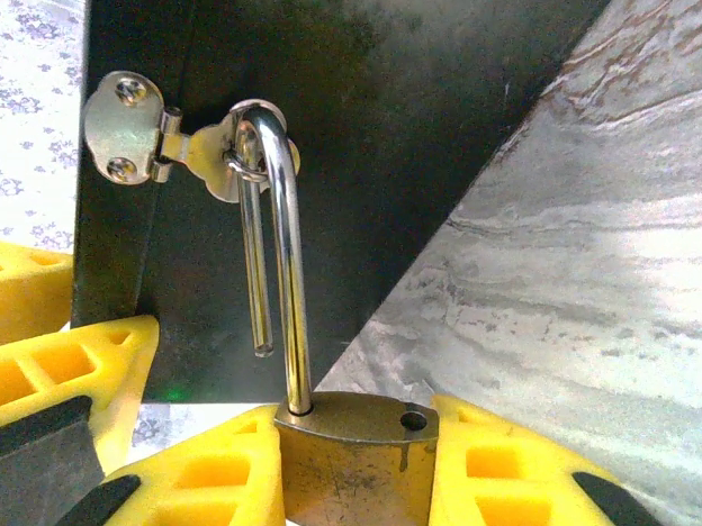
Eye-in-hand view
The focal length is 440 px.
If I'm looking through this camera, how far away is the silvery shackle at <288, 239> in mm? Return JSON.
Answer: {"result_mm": 76}
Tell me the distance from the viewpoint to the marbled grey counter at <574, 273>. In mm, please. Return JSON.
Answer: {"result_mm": 83}
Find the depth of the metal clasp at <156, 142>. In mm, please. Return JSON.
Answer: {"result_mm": 82}
